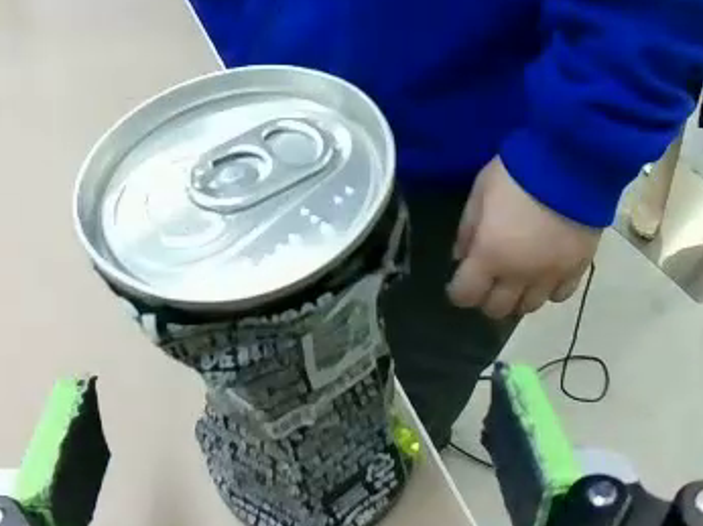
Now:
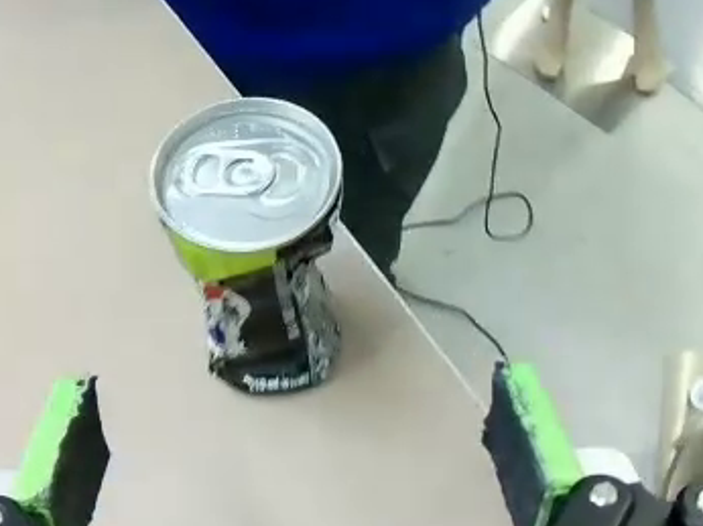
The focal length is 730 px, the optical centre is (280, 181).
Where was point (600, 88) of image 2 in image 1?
[694, 253]
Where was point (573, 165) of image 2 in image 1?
[657, 332]
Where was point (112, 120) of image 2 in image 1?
hidden
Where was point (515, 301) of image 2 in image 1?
hidden
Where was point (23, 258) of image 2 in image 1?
out of view
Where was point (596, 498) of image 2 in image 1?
on the gripper
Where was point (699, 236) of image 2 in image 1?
out of view
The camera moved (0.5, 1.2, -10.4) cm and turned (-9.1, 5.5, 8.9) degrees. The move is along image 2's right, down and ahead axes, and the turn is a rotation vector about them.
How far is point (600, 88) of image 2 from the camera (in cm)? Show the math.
Match in image 1: (694, 253)
Lens distortion: too large to triangulate
Estimated depth ≈ 152.9 cm
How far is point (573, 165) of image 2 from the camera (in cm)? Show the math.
Match in image 1: (657, 332)
Lens distortion: too large to triangulate
Estimated depth ≈ 141.3 cm
